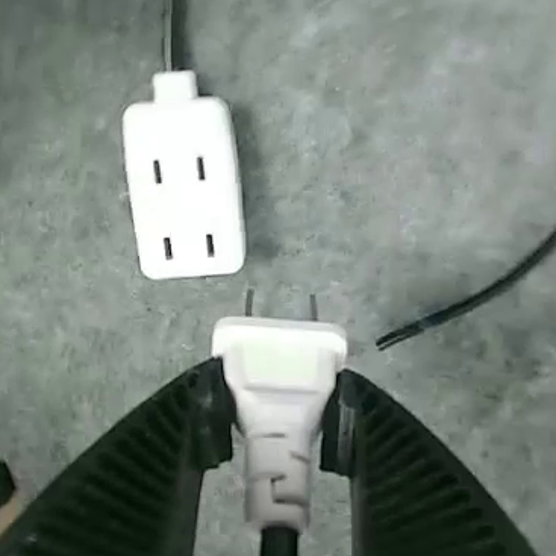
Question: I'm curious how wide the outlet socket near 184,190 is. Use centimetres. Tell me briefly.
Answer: To grasp the outlet socket near 184,190, the gripper must open about 3.0cm.

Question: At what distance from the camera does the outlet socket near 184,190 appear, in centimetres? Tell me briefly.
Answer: From the lens, the outlet socket near 184,190 is about 18.8cm away.

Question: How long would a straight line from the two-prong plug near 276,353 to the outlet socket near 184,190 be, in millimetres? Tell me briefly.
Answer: The two-prong plug near 276,353 and the outlet socket near 184,190 are 78mm apart.

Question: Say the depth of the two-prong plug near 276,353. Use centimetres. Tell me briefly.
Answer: The two-prong plug near 276,353 lies at roughly 12.6cm from the camera.

